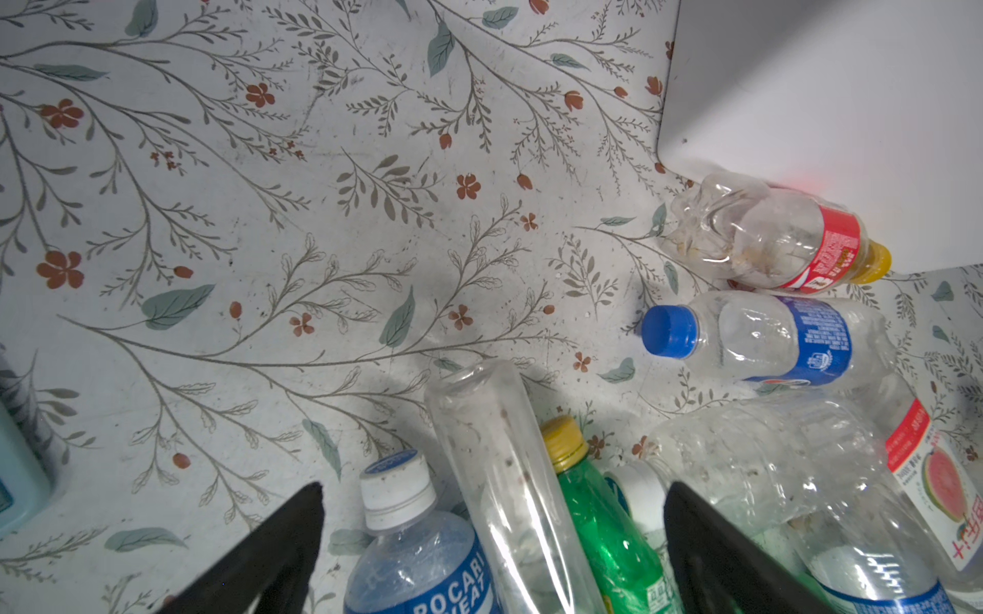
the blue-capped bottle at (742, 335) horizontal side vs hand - right
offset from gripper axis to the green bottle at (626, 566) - right by 6.0 cm; down by 7.6 cm
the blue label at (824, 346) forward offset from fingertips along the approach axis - 10.8 cm
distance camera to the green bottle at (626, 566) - 15.2 cm
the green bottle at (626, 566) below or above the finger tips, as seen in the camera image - below
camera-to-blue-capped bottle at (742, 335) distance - 20.2 cm
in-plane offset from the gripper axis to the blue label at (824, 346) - right by 19.8 cm; down by 2.3 cm
